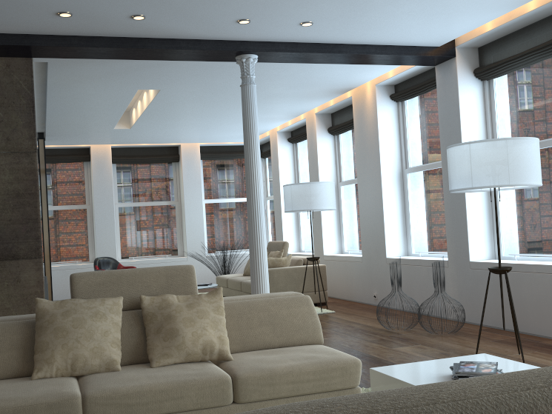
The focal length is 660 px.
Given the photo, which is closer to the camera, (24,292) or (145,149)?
(24,292)

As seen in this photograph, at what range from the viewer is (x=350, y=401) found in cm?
73

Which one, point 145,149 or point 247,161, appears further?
point 145,149

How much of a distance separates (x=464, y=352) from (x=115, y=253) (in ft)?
28.5

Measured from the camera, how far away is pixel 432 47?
715 centimetres

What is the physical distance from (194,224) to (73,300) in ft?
31.8

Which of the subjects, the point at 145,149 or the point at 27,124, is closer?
the point at 27,124

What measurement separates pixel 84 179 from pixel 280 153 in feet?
13.3

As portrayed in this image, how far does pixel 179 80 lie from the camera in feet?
25.8

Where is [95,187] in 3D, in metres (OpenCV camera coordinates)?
(-3.57, -0.40, 12.86)

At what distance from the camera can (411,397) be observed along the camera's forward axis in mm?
751

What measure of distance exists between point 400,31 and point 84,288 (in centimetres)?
413

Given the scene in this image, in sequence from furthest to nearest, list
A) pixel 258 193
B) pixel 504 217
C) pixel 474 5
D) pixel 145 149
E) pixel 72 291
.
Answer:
1. pixel 145 149
2. pixel 504 217
3. pixel 258 193
4. pixel 474 5
5. pixel 72 291

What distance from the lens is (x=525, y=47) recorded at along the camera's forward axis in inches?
261

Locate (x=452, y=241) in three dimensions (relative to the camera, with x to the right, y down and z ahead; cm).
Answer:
(197, 39, 745)

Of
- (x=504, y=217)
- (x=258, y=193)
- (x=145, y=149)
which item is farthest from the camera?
(x=145, y=149)

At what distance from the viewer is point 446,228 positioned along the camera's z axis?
7.54 m

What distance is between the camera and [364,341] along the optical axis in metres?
6.42

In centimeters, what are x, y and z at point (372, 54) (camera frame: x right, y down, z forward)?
(100, -158, 690)

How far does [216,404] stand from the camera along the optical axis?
3.47m

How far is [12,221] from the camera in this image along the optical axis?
6011mm

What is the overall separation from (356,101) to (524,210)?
3.35m

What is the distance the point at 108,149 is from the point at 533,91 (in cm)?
862
